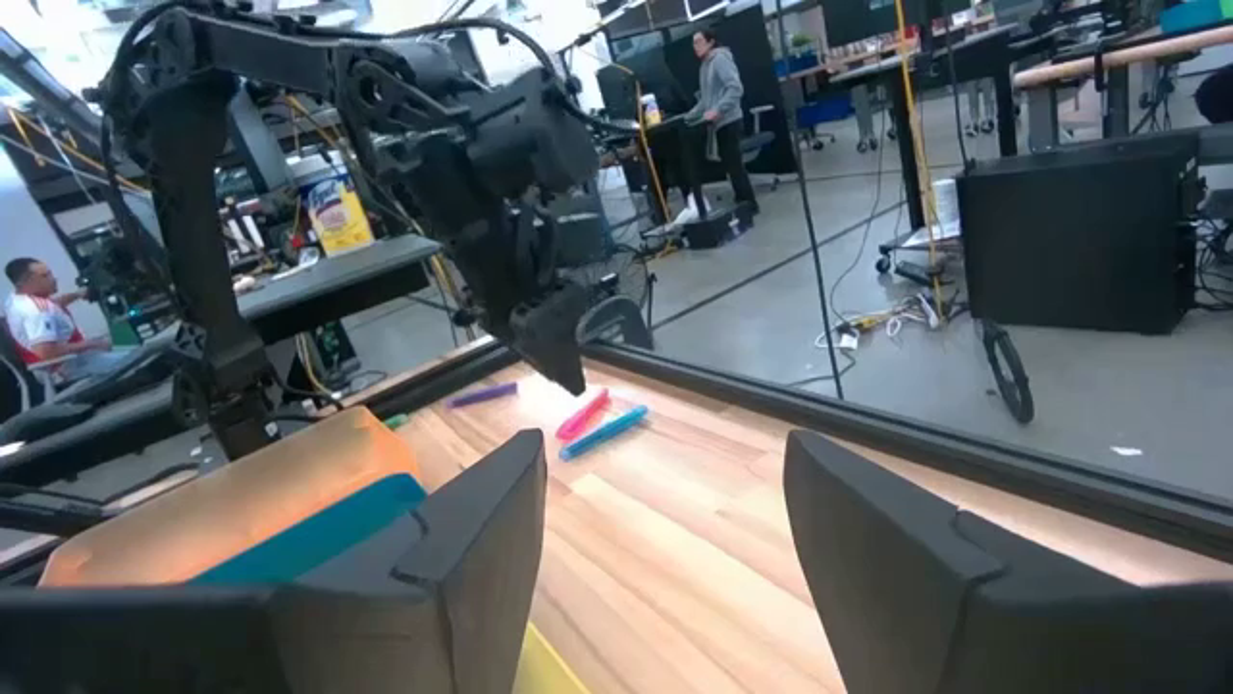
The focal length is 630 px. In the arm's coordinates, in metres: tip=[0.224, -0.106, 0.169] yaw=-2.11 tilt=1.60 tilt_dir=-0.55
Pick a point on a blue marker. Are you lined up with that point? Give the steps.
Blue marker: pixel (630, 417)
Where the gripper would land, going straight down: below the image
Error right in the image ≈ -0.042 m
Error up in the image ≈ 0.403 m
Image right, in the arm's axes = (cos(yaw), sin(yaw)) = (cos(-2.11), sin(-2.11)) = (-0.513, -0.858)
Image up, in the arm's axes = (-sin(yaw), cos(yaw)) = (0.858, -0.513)
Move = error right * image right + error up * image up = -0.042 * (-0.513, -0.858) + 0.403 * (0.858, -0.513) = (0.367, -0.171) m
New position = tip + move = (0.224, -0.106) + (0.367, -0.171) = (0.591, -0.277) m
Distance to move = sqrt(0.367^2 + (-0.171)^2) = 0.405 m
Lined up (within 0.02 m)? 0.405 >= 0.02, so no
